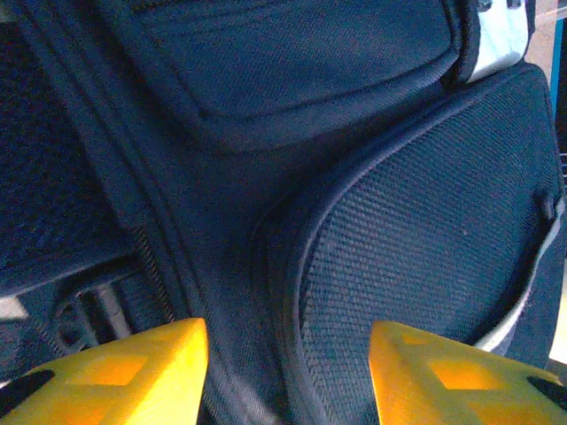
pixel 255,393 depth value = 11.0cm
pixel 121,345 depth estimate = 7.4cm
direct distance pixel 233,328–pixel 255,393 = 2.5cm
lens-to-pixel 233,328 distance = 10.4cm
